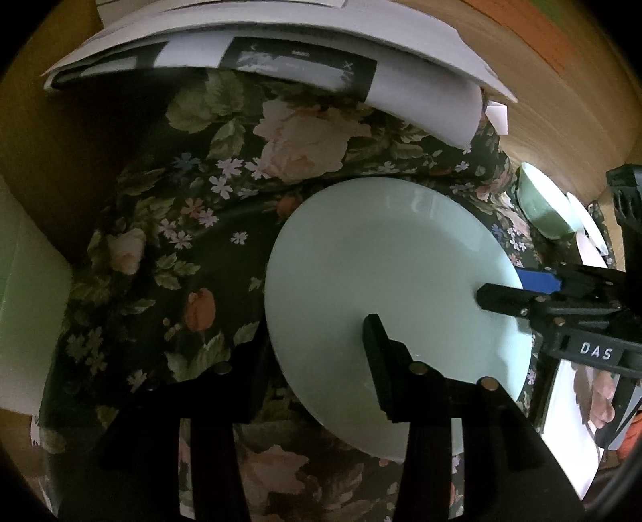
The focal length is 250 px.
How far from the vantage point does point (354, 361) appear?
0.110 m

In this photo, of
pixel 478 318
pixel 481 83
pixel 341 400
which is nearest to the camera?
pixel 481 83

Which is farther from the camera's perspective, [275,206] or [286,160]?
[275,206]

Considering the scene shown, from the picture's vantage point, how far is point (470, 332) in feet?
0.444

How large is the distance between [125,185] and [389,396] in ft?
0.561

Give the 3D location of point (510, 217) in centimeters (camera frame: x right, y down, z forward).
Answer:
(22.2, -4.9, 22.3)

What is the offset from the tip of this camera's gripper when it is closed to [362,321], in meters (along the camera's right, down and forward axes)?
(0.022, -0.002, -0.005)

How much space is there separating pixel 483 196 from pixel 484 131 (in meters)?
0.125

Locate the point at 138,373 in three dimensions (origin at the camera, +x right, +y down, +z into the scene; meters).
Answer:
(-0.093, 0.058, 0.089)

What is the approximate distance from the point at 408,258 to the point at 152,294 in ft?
0.517

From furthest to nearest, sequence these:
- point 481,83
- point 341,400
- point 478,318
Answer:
point 478,318 > point 341,400 > point 481,83

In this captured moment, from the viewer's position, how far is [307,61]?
5.3 centimetres

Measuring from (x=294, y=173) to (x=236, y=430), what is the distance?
0.459 ft

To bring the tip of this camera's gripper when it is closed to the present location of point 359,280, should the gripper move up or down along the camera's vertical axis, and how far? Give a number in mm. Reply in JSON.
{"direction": "up", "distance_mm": 23}

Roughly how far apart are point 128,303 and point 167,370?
4.1 cm

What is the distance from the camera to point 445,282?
0.495 ft

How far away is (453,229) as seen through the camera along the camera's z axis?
0.557 feet

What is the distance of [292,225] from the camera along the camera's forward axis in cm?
13.3

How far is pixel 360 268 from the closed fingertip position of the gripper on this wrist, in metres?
0.039

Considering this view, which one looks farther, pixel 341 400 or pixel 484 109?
pixel 484 109

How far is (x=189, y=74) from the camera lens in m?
0.077

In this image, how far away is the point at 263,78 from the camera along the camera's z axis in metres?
0.088

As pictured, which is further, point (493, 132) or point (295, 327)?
point (493, 132)

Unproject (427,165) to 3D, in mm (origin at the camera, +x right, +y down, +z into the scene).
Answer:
(77, -67, 156)

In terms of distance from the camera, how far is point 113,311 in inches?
3.22

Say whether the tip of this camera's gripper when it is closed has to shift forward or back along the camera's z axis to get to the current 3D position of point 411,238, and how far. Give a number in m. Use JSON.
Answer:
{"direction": "forward", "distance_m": 0.031}

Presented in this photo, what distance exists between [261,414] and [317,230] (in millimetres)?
102
